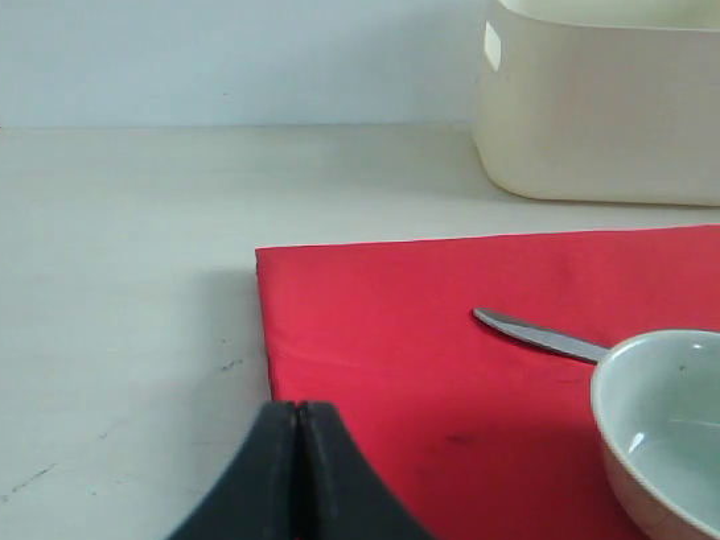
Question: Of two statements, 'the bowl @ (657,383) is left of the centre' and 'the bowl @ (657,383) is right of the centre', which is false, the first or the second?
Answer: The first

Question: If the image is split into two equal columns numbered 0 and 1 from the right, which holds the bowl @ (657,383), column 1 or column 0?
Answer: Column 0

